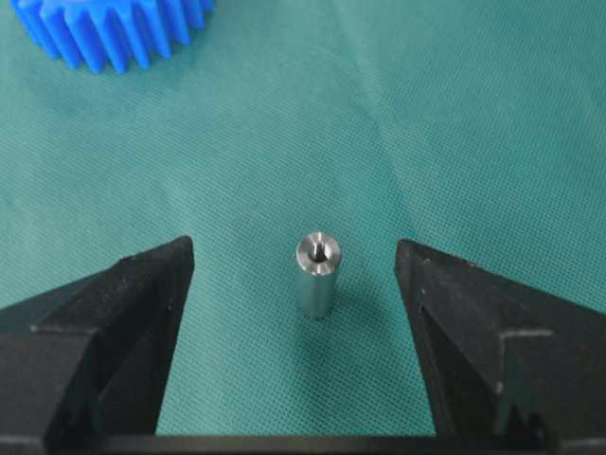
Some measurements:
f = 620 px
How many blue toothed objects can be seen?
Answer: There is one blue toothed object.
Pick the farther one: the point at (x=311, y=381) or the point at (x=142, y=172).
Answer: point at (x=142, y=172)
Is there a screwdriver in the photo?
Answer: No, there is no screwdriver in view.
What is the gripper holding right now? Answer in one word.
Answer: Nothing
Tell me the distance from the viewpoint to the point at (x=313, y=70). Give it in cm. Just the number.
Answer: 24
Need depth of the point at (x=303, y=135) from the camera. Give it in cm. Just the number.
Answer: 23
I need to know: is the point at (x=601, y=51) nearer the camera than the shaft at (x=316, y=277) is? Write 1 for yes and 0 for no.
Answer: 0
